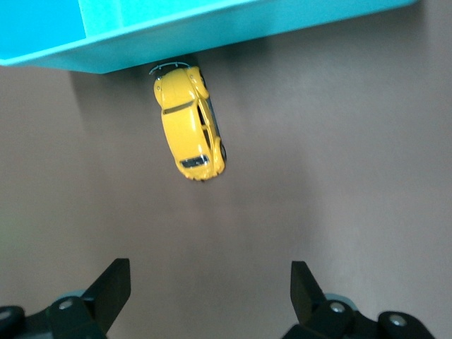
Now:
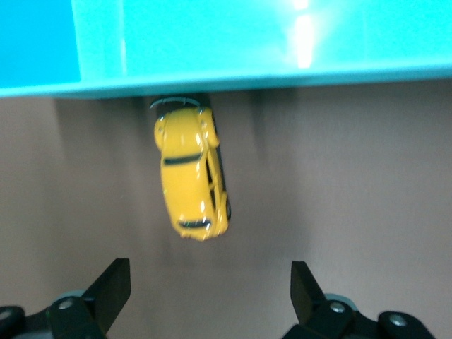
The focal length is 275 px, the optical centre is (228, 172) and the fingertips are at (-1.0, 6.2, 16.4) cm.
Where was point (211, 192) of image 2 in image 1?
[204, 131]
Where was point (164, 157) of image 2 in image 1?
[163, 109]
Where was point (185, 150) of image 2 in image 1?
[179, 100]
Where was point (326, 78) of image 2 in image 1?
[287, 18]
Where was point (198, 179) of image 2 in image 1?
[192, 122]
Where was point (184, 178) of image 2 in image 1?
[180, 122]
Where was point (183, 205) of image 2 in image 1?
[182, 145]
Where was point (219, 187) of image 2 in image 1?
[212, 130]
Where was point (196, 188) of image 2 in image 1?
[191, 128]
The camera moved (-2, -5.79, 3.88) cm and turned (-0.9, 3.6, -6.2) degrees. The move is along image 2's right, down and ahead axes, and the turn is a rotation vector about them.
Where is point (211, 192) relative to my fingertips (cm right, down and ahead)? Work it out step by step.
Match in image 1: (204, 131)
Lens distortion: small
Without the rotation = (204, 131) rotated by (0.9, -3.6, 6.2) degrees = (191, 123)
Shift in y = 123 − 192 = -69 px
Pixels from centre = 123 − 172 = -49 px
Depth = (focal length × move down − pixels from centre × move ahead) / shift = (275 × (-5.79) − (-49) × 3.88) / (-69) = (-1592.25 − (-190.12)) / (-69) = -1402.13 / (-69) = 20.3 cm
Right of the camera = (x − centre x) × depth / focal length = (211 − 228) × 20.3 / 275 = -1.3 cm
Down from the camera = (y − centre y) × depth / focal length = (192 − 172) × 20.3 / 275 = 1.5 cm
Offset = (right, down, depth) − fingertips = (-1.3, 1.5, 20.3) − (-1.0, 6.2, 16.4) = (-0.3, -4.7, 3.9) cm
Between the fingers? no
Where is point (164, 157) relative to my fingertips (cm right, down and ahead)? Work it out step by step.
Match in image 1: (163, 109)
Lens distortion: small
Without the rotation = (163, 109) rotated by (0.9, -3.6, 6.2) degrees = (152, 96)
Shift in y = 96 − 157 = -61 px
Pixels from centre = 96 − 172 = -76 px
Depth = (focal length × move down − pixels from centre × move ahead) / shift = (275 × (-5.79) − (-76) × 3.88) / (-61) = (-1592.25 − (-294.88)) / (-61) = -1297.37 / (-61) = 21.3 cm
Right of the camera = (x − centre x) × depth / focal length = (164 − 228) × 21.3 / 275 = -5.0 cm
Down from the camera = (y − centre y) × depth / focal length = (157 − 172) × 21.3 / 275 = -1.2 cm
Offset = (right, down, depth) − fingertips = (-5.0, -1.2, 21.3) − (-1.0, 6.2, 16.4) = (-4.0, -7.4, 4.9) cm
Between the fingers? no
